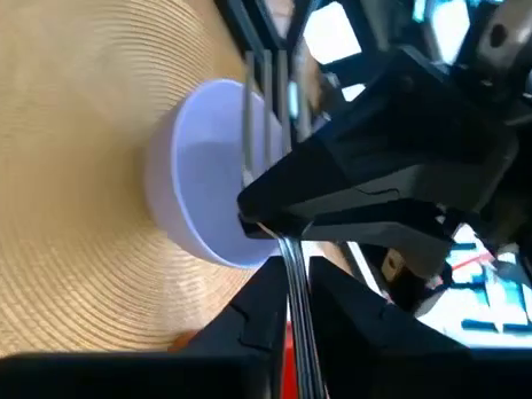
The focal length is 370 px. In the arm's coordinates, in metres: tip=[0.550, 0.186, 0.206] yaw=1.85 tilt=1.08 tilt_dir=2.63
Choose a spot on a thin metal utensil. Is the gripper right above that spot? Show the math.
Thin metal utensil: pixel (289, 248)
Spot straight below the gripper: (23, 297)
Gap right in the picture ≈ -0.001 m
Gap up in the picture ≈ 0.007 m
Picture right, in the arm's axes = (cos(yaw), sin(yaw)) = (cos(1.85), sin(1.85)) = (-0.276, 0.961)
Picture up, in the arm's axes = (-sin(yaw), cos(yaw)) = (-0.961, -0.276)
Move = gap right × picture right + gap up × picture up = -0.001 × (-0.276, 0.961) + 0.007 × (-0.961, -0.276) = (-0.006, -0.003) m
New position = tip + move = (0.550, 0.186) + (-0.006, -0.003) = (0.544, 0.183) m
Distance to move = √((-0.006)² + (-0.003)²) = 0.007 m
Lined up (within 0.02 m)? 0.007 < 0.02, so yes
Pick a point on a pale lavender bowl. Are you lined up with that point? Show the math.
Pale lavender bowl: pixel (193, 172)
Spot straight below the gripper: (23, 297)
Gap right in the picture ≈ 0.117 m
Gap up in the picture ≈ 0.118 m
Picture right, in the arm's axes = (cos(yaw), sin(yaw)) = (cos(1.85), sin(1.85)) = (-0.276, 0.961)
Picture up, in the arm's axes = (-sin(yaw), cos(yaw)) = (-0.961, -0.276)
Move = gap right × picture right + gap up × picture up = 0.117 × (-0.276, 0.961) + 0.118 × (-0.961, -0.276) = (-0.146, 0.080) m
New position = tip + move = (0.550, 0.186) + (-0.146, 0.080) = (0.404, 0.266) m
Distance to move = √((-0.146)² + 0.080²) = 0.166 m
Lined up (within 0.02 m)? 0.166 ≥ 0.02, so no
